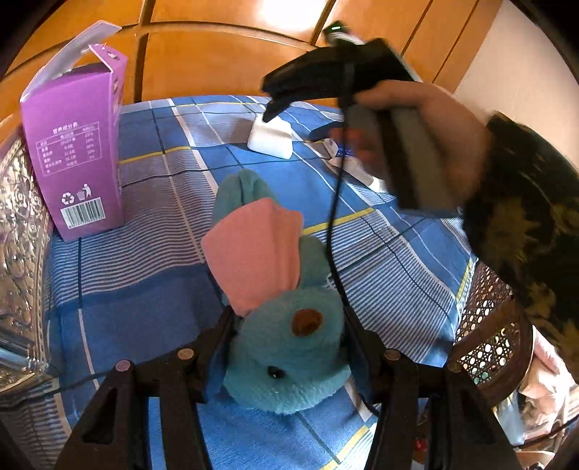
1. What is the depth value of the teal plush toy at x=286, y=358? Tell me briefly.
I'd say 85 mm.
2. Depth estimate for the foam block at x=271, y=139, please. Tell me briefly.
Depth: 258 mm.
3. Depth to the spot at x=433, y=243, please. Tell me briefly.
The spot at x=433, y=243 sits about 271 mm away.
